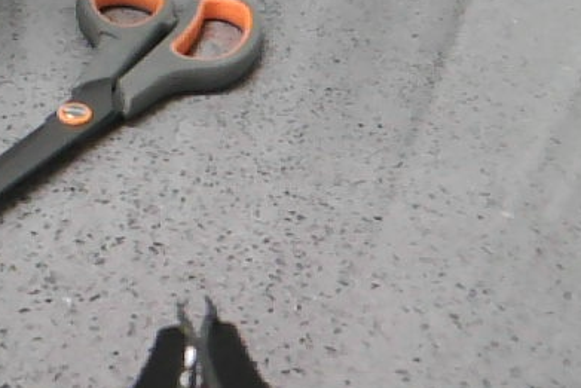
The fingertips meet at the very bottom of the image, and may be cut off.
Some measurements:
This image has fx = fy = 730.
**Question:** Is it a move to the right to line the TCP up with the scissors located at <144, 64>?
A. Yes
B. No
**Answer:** B.

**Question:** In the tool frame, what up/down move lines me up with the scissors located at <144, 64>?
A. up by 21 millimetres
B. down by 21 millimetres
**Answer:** A.

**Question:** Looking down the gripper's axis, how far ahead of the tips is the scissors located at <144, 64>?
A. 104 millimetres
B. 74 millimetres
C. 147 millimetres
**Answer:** C.

